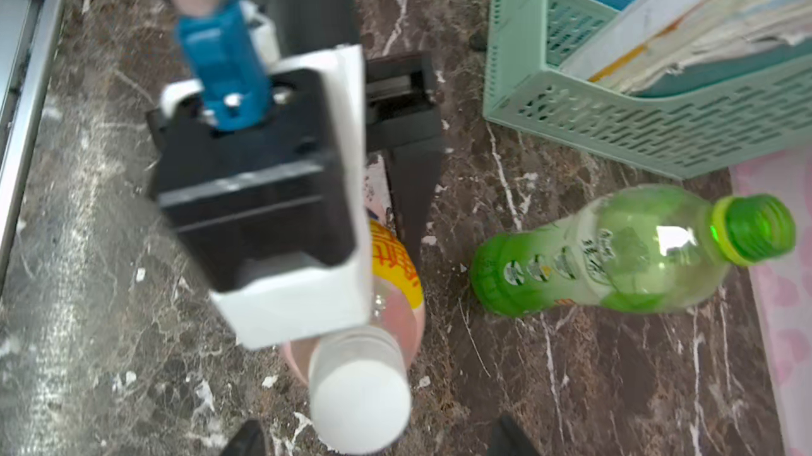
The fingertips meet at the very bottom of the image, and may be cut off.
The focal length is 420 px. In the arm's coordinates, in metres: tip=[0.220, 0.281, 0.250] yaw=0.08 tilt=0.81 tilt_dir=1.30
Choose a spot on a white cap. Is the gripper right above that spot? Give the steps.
White cap: at (360, 406)
Spot straight below the gripper: (347, 421)
Error right in the image ~ 0.003 m
Error up in the image ~ 0.004 m
Image right, in the arm's axes = (cos(yaw), sin(yaw)) = (cos(0.08), sin(0.08)) = (0.997, 0.080)
Image up, in the arm's axes = (-sin(yaw), cos(yaw)) = (-0.080, 0.997)
Move = error right * image right + error up * image up = 0.003 * (0.997, 0.080) + 0.004 * (-0.080, 0.997) = (0.003, 0.004) m
Goal = tip + move = (0.220, 0.281) + (0.003, 0.004) = (0.223, 0.285) m
Distance to move = sqrt(0.003**2 + 0.004**2) = 0.005 m
Lined up (within 0.02 m)? 0.005 < 0.02, so yes
